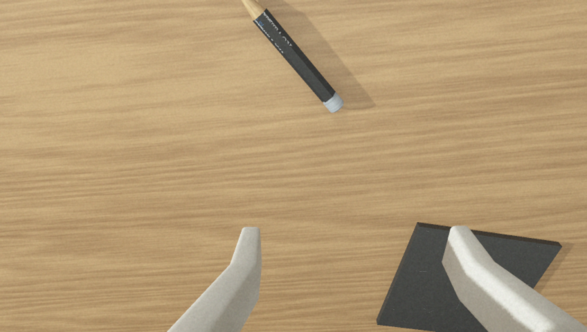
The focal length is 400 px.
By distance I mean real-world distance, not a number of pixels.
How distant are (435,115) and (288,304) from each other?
0.192 meters

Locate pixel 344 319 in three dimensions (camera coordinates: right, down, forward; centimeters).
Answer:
(4.3, 13.1, 33.7)

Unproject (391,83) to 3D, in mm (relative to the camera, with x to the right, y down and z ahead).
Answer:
(57, -48, 229)

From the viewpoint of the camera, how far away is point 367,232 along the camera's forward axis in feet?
0.941

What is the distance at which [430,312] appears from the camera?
32.3cm

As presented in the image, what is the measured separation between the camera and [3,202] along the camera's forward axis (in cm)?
27.6

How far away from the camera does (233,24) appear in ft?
0.699

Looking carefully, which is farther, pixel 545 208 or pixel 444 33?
pixel 545 208

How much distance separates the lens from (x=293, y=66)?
21.7 centimetres

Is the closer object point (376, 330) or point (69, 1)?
point (69, 1)

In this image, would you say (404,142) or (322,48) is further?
(404,142)

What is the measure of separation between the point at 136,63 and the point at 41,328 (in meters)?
0.268

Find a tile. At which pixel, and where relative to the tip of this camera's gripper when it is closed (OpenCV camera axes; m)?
(432, 289), offset (0.089, 0.070, 0.179)

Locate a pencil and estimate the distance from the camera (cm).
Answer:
(293,55), 21.2 cm

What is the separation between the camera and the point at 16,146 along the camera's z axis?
25.3cm

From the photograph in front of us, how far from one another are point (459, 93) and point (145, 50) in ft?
0.596

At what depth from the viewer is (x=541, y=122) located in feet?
0.791

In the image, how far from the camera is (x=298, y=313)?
33.3 cm

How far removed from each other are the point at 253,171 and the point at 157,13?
109mm
